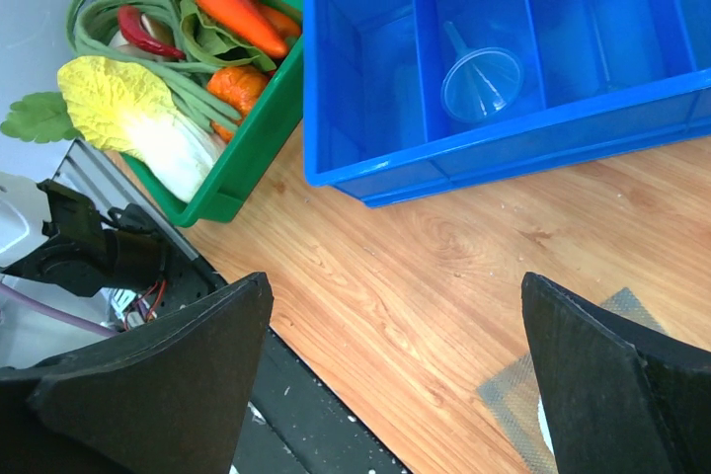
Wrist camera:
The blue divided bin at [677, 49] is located 24.7 centimetres from the end effector's fingertips.
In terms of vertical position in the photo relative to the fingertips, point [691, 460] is further down.
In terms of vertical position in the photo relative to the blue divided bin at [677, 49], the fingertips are further down.
